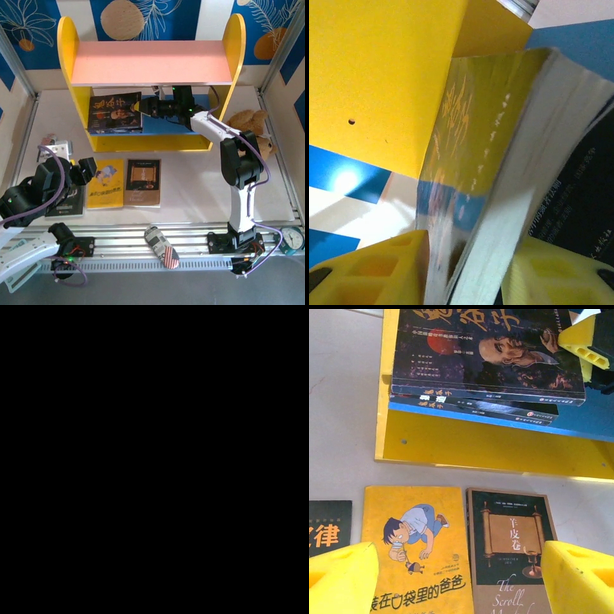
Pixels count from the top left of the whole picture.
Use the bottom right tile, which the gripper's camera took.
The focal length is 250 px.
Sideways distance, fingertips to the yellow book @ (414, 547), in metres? Estimate: 0.059 metres left.
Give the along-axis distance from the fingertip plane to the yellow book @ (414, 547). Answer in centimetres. Roughly 18.3 centimetres.
